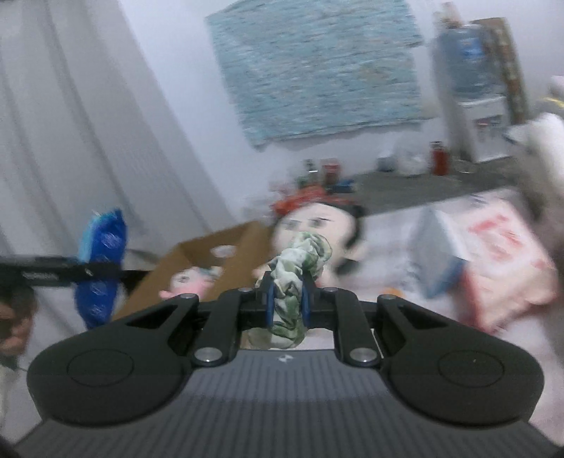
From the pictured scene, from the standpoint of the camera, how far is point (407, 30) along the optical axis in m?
1.050

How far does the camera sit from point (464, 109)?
1046mm

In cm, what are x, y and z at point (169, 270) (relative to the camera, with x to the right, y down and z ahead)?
(-29.6, 10.6, 61.0)

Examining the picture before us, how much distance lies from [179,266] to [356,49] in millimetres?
1423

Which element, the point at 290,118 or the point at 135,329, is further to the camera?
the point at 290,118

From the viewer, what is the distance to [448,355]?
53mm

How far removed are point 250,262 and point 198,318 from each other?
0.390 metres

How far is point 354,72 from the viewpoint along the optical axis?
129.9cm

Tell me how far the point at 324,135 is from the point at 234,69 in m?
0.728

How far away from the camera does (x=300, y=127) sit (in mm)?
1587

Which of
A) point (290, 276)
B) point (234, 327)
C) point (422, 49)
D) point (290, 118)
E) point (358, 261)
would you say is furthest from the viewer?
point (290, 118)

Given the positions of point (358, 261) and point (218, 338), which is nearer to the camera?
point (218, 338)

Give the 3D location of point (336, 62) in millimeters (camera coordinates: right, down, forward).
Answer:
(285, -957, 1289)

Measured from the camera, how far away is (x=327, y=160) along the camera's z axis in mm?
1716

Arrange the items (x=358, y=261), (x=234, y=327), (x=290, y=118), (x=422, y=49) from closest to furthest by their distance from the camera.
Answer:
(x=234, y=327) < (x=358, y=261) < (x=422, y=49) < (x=290, y=118)

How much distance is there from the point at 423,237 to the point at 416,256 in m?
0.033

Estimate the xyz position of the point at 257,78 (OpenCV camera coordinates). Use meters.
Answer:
(-0.185, -0.939, 1.449)

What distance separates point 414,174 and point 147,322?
1.781 m

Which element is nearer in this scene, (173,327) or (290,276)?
(173,327)

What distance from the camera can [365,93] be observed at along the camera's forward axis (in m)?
1.357

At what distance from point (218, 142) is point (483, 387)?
187.9 centimetres

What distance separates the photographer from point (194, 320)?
8.1cm

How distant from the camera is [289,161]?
178.3 centimetres
